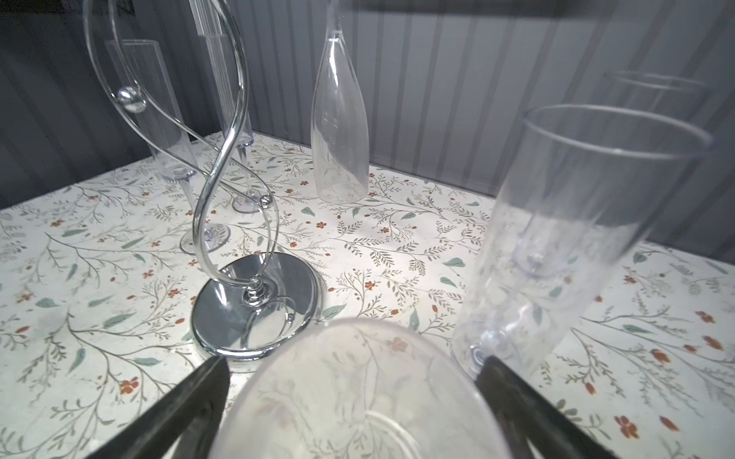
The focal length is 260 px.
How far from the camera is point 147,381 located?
252 mm

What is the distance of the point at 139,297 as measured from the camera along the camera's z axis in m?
0.32

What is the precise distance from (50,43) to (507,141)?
87.2 cm

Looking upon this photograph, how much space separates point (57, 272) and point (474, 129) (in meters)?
0.70

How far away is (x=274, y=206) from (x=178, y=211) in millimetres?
169

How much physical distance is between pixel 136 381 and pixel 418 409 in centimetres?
30.2

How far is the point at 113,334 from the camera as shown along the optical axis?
0.29 meters

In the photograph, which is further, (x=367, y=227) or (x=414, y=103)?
(x=414, y=103)

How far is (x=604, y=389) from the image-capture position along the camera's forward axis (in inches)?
9.88

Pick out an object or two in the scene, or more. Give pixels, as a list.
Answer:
- rack (159,119)

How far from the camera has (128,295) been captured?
0.33 meters

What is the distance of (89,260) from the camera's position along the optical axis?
370 millimetres

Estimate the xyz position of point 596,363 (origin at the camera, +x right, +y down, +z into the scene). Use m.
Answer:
(0.255, 0.137, 0.269)

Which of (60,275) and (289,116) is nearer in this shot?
(60,275)

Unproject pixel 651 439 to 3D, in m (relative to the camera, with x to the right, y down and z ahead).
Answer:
(0.257, 0.173, 0.222)

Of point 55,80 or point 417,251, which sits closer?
point 417,251

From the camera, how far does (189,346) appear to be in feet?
0.92

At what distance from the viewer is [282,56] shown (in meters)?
0.64
